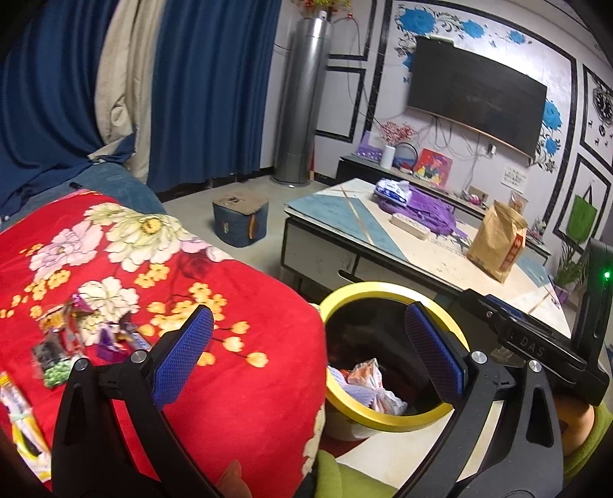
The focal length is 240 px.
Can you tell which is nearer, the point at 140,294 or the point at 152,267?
the point at 140,294

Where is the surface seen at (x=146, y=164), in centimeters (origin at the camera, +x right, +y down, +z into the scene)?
(-119.1, -59.7, 139.6)

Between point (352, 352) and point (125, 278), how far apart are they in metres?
0.47

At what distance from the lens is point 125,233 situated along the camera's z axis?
0.29 m

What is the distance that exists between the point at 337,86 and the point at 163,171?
6.009 ft

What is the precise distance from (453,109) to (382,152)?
79.8 centimetres

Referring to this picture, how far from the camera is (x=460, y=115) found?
143.5 cm

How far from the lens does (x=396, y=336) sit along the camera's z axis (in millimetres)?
440

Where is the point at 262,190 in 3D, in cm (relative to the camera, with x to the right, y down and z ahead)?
(-41.3, -50.7, 216.2)

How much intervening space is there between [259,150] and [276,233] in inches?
42.67

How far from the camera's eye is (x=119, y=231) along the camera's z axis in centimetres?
29.4

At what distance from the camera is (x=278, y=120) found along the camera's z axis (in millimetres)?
2249

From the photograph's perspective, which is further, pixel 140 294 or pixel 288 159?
pixel 288 159

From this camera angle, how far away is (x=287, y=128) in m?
2.11

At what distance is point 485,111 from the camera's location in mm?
1280

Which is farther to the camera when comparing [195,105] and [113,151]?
[195,105]

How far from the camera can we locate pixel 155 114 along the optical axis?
1255 mm

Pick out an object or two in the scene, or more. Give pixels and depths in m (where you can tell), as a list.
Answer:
- red blanket [238,383]: 0.165 m
- yellow-and-white packet [19,421]
